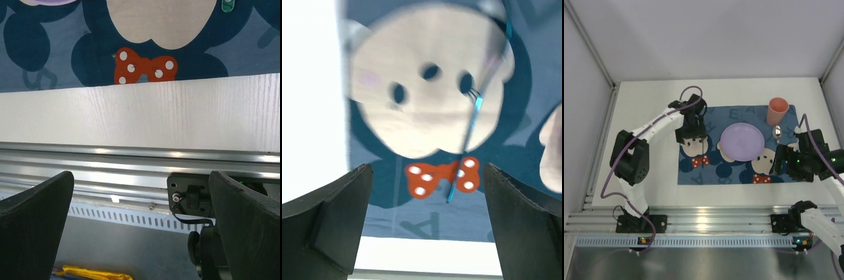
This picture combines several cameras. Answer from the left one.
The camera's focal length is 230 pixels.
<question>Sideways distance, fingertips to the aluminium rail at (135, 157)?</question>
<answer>left 1.3 cm</answer>
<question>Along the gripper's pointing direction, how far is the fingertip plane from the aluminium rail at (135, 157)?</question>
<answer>12.0 cm</answer>
